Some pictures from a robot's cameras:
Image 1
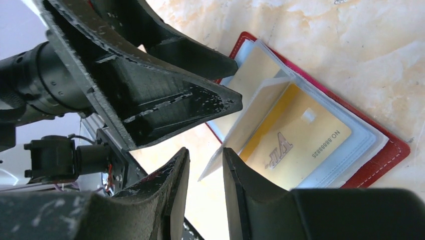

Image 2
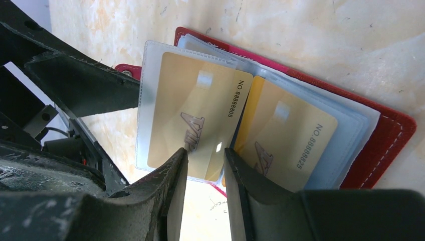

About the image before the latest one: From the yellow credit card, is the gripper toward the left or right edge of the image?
Left
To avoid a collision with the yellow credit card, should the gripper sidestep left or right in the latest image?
Left
